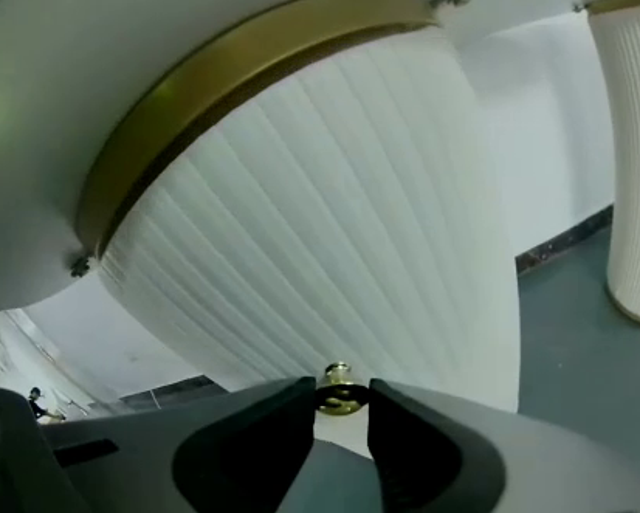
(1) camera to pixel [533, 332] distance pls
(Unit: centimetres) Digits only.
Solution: 48.8
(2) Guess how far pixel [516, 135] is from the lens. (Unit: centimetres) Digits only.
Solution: 43.5
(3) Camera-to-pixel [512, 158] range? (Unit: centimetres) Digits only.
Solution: 47.5
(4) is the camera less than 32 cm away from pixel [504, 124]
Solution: No.
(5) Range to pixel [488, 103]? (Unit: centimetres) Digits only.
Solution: 40.1
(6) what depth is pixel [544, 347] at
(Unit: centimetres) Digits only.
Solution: 44.7
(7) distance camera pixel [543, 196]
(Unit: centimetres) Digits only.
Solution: 50.8
